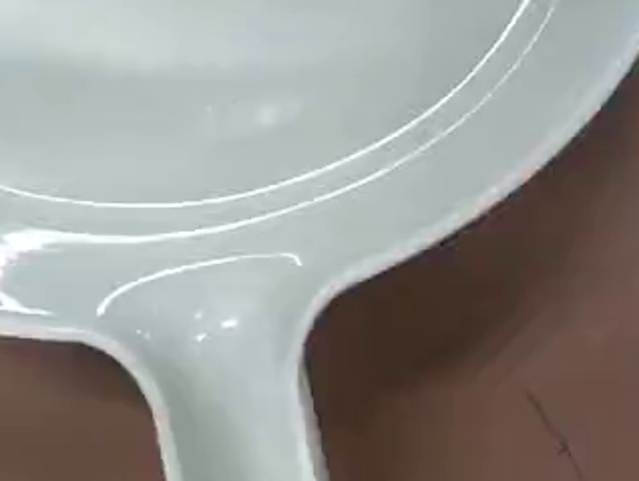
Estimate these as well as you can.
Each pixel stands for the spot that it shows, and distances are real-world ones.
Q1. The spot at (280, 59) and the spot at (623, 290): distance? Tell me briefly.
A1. Estimated: 11.0cm.

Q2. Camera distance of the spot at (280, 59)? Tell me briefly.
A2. 19.7cm or so.

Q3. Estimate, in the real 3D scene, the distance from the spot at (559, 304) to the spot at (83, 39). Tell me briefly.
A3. Looks like 14.1cm.

